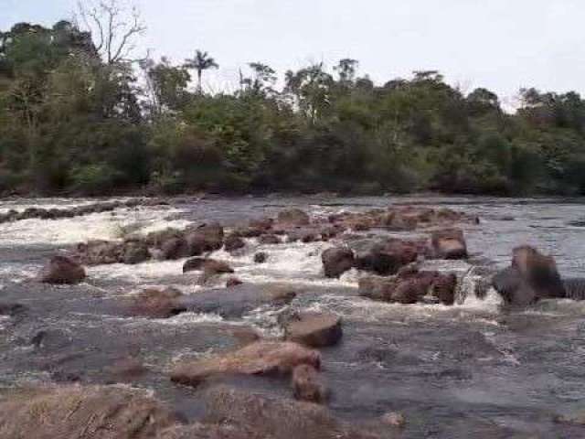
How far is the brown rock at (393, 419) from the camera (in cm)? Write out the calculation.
Edge pixels: (381, 416), (405, 421)
True size ≈ 21.3 cm
Size in pixels = √((405 − 381)² + (421 − 416)²) = 25 px
Focal length ≈ 760 px
Depth = focal length × true size / size in pixels = 760 × 21.3 / 25 = 647.5 cm
